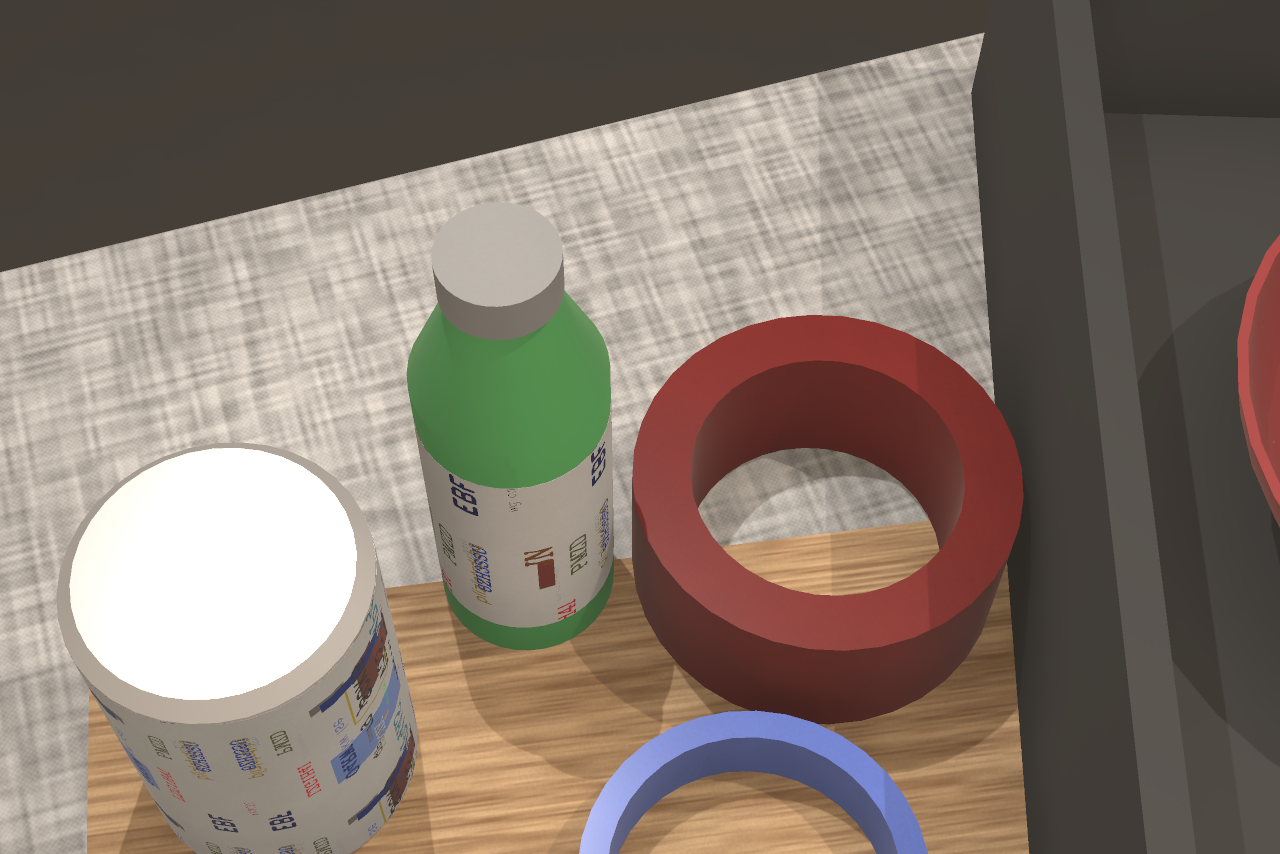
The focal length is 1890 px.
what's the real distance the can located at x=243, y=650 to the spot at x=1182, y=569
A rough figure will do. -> That's roughly 28 cm.
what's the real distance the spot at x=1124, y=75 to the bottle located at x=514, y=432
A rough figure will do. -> That's roughly 29 cm.
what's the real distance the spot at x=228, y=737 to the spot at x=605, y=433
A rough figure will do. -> That's roughly 12 cm.
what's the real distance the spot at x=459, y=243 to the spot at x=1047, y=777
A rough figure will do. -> That's roughly 21 cm.
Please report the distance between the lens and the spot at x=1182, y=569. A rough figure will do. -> About 56 cm.
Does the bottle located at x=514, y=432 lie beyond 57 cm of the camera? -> Nope
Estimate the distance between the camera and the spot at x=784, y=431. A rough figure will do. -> It's 58 cm away.
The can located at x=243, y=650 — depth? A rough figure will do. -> 43 cm.
